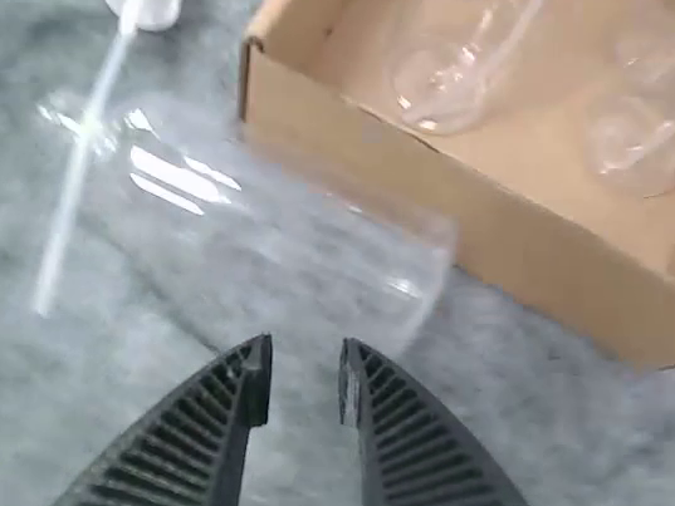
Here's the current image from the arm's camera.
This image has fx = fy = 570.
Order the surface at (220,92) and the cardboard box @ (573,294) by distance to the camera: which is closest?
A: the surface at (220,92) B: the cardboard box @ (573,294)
B: the cardboard box @ (573,294)
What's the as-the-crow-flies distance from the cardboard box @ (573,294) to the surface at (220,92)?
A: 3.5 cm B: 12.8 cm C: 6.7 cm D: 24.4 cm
B: 12.8 cm
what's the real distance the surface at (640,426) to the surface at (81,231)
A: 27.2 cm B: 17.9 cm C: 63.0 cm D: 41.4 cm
B: 17.9 cm
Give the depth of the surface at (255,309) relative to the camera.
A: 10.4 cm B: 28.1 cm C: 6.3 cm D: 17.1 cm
D: 17.1 cm
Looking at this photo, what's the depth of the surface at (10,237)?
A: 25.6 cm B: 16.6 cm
B: 16.6 cm
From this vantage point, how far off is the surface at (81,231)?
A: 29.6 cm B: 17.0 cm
B: 17.0 cm
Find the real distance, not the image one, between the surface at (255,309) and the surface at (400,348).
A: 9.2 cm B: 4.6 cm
B: 4.6 cm
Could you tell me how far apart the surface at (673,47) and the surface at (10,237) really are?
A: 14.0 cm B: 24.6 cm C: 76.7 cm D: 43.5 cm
B: 24.6 cm
